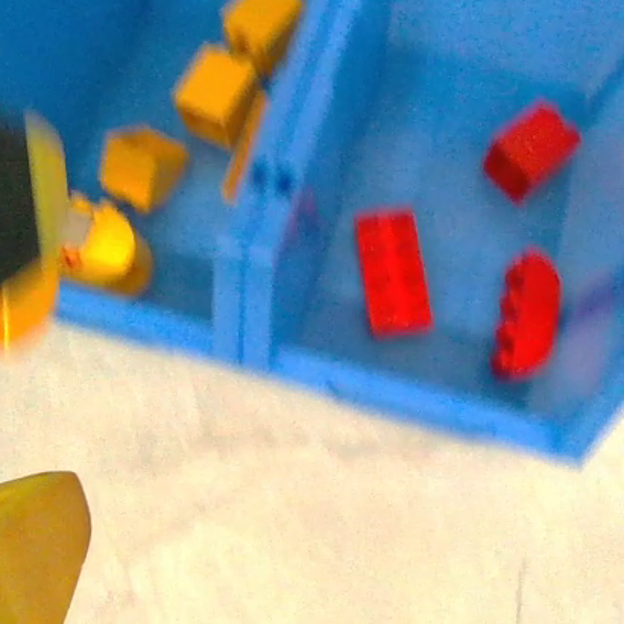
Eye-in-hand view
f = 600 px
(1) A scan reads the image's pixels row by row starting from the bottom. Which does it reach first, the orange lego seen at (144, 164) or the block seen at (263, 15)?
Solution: the orange lego
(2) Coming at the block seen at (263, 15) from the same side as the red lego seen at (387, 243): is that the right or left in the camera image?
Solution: right
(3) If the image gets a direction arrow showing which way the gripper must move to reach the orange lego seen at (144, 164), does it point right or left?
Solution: left
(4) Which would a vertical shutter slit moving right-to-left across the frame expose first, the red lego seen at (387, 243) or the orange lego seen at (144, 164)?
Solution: the red lego
